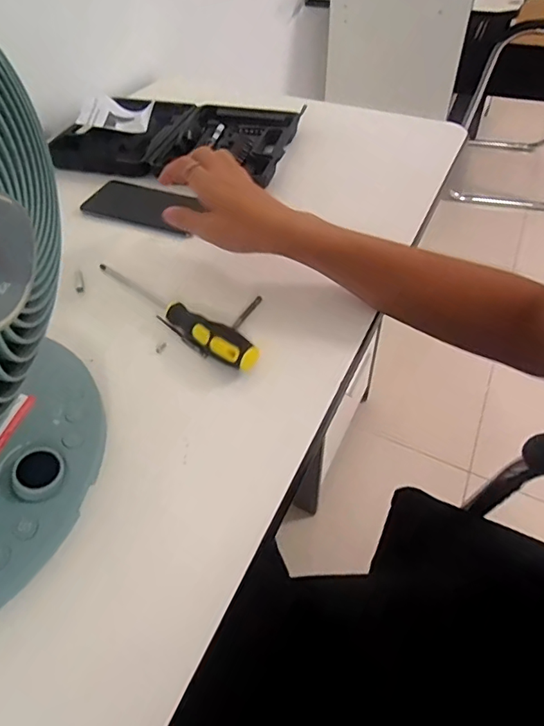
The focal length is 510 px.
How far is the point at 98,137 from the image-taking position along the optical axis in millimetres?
698

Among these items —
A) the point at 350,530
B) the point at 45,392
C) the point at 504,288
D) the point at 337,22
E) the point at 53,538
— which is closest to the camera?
the point at 53,538

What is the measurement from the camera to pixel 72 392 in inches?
15.30

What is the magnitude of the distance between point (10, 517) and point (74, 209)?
40.0 centimetres

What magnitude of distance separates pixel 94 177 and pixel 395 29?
106.3cm

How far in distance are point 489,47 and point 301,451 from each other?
62.13 inches

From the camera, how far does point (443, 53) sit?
1.274 m

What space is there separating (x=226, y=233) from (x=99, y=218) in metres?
0.216

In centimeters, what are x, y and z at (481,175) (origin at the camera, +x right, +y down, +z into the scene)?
(79.3, -71.3, 187.0)

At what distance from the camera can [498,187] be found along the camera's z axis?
1.884m

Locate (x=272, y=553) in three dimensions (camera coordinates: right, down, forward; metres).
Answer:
(-0.001, 0.179, 0.525)

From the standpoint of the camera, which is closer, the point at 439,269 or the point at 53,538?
the point at 53,538

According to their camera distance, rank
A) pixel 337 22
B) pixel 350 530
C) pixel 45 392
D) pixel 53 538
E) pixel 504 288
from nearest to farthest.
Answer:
pixel 53 538 → pixel 45 392 → pixel 504 288 → pixel 350 530 → pixel 337 22

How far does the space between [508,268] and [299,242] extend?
171.1 centimetres

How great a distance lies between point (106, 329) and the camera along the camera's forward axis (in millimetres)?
483

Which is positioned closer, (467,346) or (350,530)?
(467,346)

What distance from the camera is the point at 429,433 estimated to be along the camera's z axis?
1198mm

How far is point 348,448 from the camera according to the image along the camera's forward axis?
3.983ft

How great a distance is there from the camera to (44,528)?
0.330 meters

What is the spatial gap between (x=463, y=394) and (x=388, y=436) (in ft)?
0.625

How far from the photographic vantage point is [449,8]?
112.9 cm

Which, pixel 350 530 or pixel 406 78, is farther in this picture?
pixel 406 78

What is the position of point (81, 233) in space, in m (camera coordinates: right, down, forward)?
(-0.225, -0.151, 0.569)
